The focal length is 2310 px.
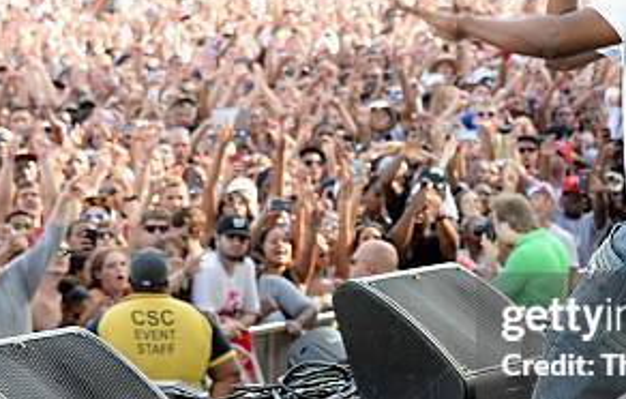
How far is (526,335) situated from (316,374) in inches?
33.3

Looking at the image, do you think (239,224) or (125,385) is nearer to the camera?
(125,385)

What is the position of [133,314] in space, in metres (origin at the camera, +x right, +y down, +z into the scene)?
(-0.69, 0.44, 8.94)

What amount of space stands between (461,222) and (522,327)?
5236mm

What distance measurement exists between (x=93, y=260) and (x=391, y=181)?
3.89 meters

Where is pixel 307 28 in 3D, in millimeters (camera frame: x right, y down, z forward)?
(-65, -2067, 28021)

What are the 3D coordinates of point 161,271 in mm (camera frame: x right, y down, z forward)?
(-587, 279, 8982)

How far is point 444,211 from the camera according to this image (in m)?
12.5

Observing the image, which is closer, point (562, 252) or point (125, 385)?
point (125, 385)

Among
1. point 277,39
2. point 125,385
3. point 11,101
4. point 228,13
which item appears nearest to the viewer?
point 125,385

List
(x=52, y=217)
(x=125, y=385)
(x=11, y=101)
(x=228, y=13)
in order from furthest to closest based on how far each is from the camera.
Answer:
(x=228, y=13), (x=11, y=101), (x=52, y=217), (x=125, y=385)

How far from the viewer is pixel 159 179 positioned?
13.4 m

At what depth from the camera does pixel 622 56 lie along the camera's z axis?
5.18 meters

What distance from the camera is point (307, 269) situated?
11948 mm

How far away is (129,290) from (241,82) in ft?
34.8

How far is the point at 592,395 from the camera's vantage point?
17.3ft

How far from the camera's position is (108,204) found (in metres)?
12.4

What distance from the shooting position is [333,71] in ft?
68.2

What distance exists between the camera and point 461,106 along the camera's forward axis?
1815 cm

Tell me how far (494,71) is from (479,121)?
507cm

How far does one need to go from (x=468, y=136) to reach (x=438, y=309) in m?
9.06

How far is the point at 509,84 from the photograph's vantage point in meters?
20.5

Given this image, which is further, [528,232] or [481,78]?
[481,78]
